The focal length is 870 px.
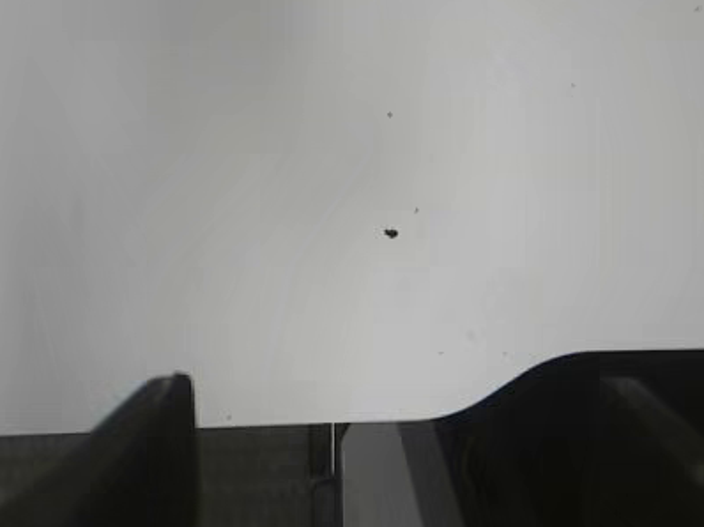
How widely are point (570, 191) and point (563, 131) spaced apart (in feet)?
0.069

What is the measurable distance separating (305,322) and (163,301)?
49 mm

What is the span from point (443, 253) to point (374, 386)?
0.176ft

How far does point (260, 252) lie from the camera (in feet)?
0.987

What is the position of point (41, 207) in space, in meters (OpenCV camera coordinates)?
(-0.104, -0.019, 0.296)

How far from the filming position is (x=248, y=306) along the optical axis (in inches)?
12.01

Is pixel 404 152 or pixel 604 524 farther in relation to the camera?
pixel 404 152

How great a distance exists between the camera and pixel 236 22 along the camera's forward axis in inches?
11.15

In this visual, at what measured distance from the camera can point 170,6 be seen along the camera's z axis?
282 mm

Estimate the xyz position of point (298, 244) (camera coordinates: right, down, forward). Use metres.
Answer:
(-0.019, -0.006, 0.301)

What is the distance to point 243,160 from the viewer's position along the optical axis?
294 mm

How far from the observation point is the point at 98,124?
29.0 centimetres

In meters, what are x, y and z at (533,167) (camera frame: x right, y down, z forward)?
(0.062, -0.033, 0.296)

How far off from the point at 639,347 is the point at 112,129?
0.198 meters

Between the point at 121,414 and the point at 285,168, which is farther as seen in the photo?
the point at 285,168

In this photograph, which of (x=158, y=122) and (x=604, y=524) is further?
(x=158, y=122)

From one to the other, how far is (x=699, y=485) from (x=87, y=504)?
0.060m

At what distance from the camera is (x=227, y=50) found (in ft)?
0.936

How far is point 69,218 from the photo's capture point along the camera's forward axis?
29.7 cm

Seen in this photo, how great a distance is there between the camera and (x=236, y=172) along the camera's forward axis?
0.966 ft

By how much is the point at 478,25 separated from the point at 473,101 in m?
0.025
